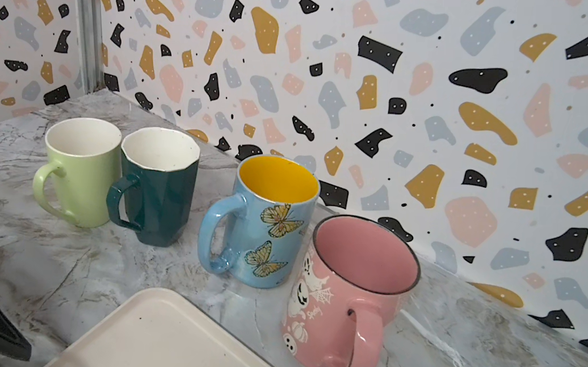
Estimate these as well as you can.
Which is the more distant of the cream tray at pixel (x=193, y=340) and the spot at (x=523, y=277)?
spot at (x=523, y=277)
Next: the spot at (x=267, y=115) or the spot at (x=347, y=218), which is closer to the camera?
spot at (x=347, y=218)
Hey, which is nearer the camera, the spot at (x=475, y=322) or the spot at (x=267, y=11)?
spot at (x=475, y=322)
